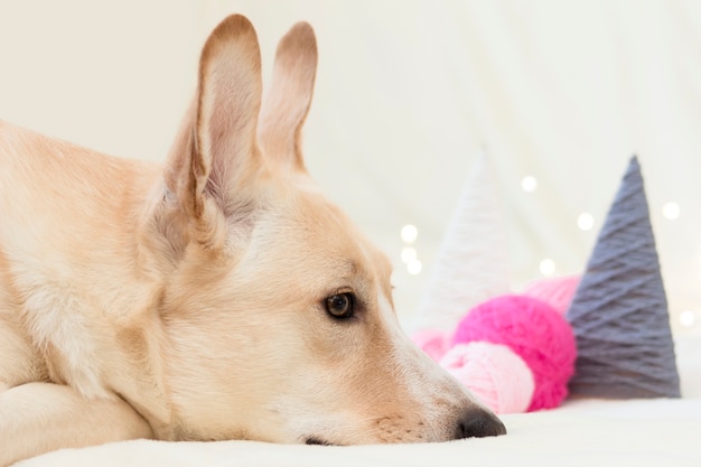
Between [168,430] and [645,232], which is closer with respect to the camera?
[168,430]

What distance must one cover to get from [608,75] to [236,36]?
109 inches

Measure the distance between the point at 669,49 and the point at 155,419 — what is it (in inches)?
114

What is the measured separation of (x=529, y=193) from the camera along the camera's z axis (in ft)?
12.7

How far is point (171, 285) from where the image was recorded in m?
1.37

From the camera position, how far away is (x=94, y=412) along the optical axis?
1305mm

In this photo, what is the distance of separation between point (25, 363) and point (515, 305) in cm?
114

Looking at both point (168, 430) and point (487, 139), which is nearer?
point (168, 430)

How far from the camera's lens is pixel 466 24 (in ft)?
13.1

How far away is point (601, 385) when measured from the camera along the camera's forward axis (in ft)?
6.98

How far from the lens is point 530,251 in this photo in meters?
3.85

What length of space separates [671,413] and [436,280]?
85 centimetres

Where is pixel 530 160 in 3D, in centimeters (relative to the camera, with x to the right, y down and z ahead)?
(75, -31, 392)

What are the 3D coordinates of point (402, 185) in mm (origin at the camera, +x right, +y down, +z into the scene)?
(231, -213, 4145)

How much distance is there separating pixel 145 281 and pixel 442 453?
0.50m

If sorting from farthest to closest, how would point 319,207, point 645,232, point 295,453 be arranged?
point 645,232 → point 319,207 → point 295,453

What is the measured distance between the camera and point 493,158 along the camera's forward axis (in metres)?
3.95

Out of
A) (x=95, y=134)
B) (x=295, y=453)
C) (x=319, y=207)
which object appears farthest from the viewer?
(x=95, y=134)

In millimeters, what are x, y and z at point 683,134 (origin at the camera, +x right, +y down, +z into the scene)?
(1289, -381, 3617)

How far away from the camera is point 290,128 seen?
1.83 metres

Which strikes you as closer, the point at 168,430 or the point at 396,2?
the point at 168,430

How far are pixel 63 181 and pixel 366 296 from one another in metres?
0.50

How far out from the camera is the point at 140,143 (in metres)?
3.76
